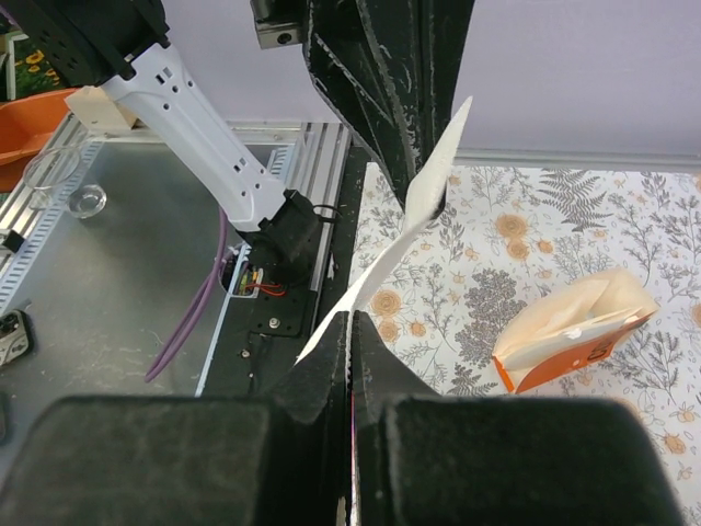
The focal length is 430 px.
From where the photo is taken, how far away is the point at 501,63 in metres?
0.629

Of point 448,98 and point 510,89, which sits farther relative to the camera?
point 510,89

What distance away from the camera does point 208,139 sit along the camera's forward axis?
1.368ft

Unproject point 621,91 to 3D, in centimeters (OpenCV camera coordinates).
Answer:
(40.1, -26.4, 63.7)

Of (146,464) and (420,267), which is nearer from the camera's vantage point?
(146,464)

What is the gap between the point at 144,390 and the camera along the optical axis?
1.795 feet

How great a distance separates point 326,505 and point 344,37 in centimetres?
15.3

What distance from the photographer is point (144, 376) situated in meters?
0.557

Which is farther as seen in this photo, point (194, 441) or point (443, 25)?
point (443, 25)

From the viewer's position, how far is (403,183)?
0.160 meters

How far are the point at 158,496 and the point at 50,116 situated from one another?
160.4cm

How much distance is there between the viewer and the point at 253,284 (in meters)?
0.607

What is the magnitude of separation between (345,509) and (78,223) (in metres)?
0.791

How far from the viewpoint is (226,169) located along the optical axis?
1.430 ft

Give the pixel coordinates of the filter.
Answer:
[408,231]

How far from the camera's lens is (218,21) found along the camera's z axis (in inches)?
25.16

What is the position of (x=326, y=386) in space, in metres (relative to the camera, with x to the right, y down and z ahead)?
(-0.005, 0.023, 0.083)

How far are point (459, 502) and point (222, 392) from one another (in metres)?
0.551
